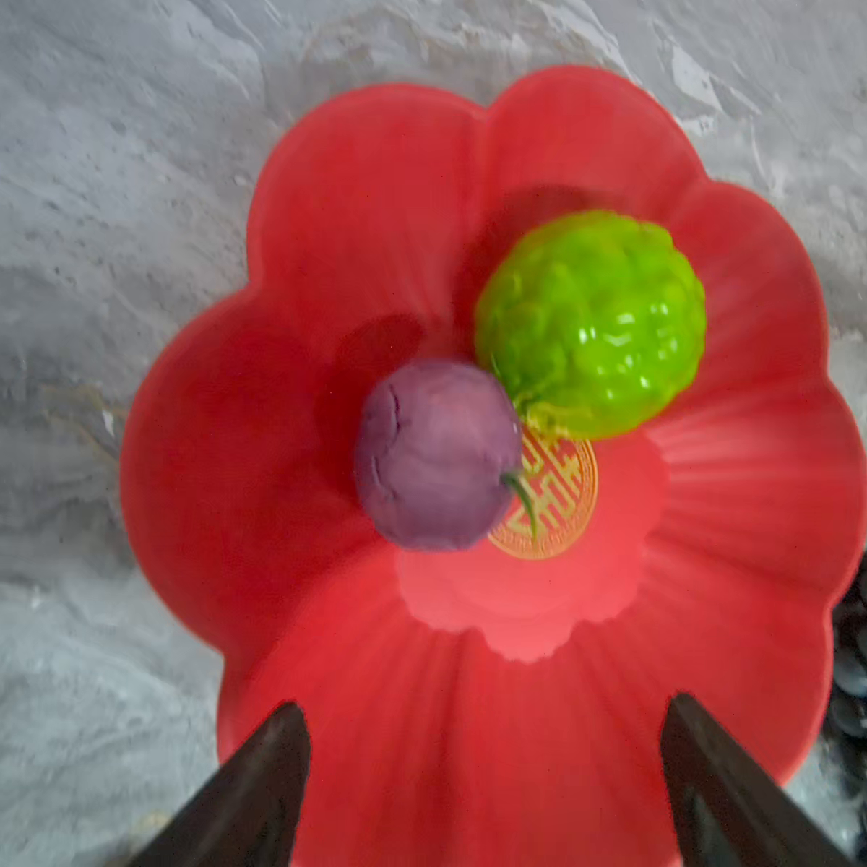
<question>Is the red petalled fruit bowl at (485, 673) or the wrinkled purple round fruit at (437, 456) located farther from the gripper's fingertips?</question>
<answer>The red petalled fruit bowl.</answer>
<question>For the wrinkled purple round fruit at (437, 456) to reach the bumpy green ball, which vertical direction in the image does it need to move?</question>
<answer>Up.</answer>
<question>Does the bumpy green ball appear to the left of the jaws?</question>
<answer>No.</answer>
